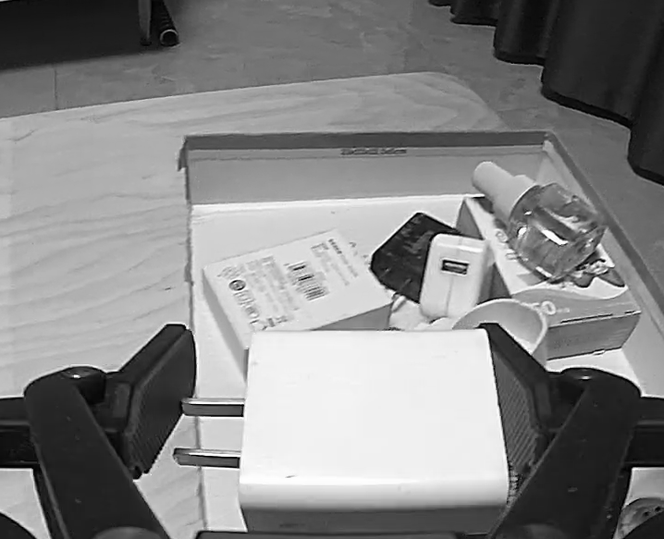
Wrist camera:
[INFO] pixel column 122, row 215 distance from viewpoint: 38.6 centimetres
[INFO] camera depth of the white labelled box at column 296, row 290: 31.9 centimetres
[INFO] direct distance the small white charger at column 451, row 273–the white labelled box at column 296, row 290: 7.2 centimetres
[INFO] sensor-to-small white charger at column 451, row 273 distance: 31.1 centimetres
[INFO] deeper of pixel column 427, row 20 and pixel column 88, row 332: Pixel column 427, row 20
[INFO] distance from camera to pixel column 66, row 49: 128.3 centimetres
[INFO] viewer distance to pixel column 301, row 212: 39.9 centimetres
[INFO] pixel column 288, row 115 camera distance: 48.0 centimetres
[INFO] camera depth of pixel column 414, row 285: 34.1 centimetres
